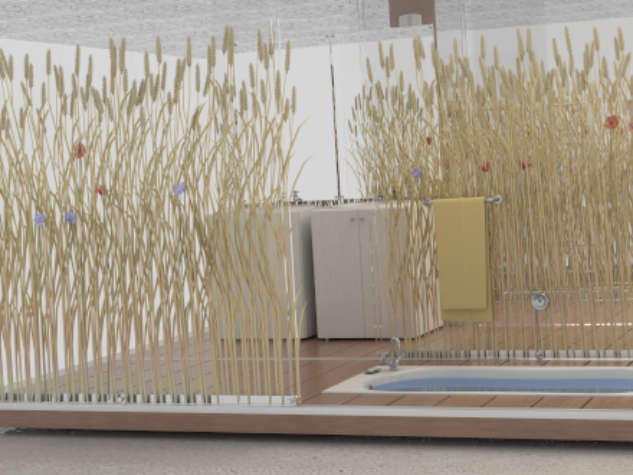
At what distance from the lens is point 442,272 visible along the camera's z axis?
6.68 metres

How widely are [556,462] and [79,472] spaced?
202 centimetres

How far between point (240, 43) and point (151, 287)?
47.7 inches

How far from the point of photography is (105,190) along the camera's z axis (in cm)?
611

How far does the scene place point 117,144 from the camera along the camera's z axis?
239 inches

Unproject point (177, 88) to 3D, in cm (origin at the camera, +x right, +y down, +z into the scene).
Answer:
(-63, -68, 591)

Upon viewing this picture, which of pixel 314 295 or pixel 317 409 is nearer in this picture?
pixel 317 409

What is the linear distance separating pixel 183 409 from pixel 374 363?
4.06 ft

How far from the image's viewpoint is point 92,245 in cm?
617

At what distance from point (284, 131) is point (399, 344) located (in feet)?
4.47

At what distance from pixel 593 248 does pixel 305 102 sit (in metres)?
2.63

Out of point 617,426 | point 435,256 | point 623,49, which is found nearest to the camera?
point 617,426

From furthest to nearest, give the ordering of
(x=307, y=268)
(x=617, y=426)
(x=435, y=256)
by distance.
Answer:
(x=307, y=268) > (x=435, y=256) > (x=617, y=426)

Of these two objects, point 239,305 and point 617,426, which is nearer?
point 617,426

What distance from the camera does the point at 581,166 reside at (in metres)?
6.40

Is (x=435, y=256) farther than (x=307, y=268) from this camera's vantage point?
No

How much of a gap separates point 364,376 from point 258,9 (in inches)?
75.9

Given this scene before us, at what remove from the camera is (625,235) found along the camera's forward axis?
633 centimetres

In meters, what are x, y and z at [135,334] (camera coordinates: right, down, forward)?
(-0.84, 0.45, 6.11)

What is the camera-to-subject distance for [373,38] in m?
6.82

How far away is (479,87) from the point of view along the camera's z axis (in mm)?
6594

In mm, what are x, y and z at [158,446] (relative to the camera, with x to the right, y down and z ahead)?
(-711, 952, 5981)

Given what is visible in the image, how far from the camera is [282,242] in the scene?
226 inches
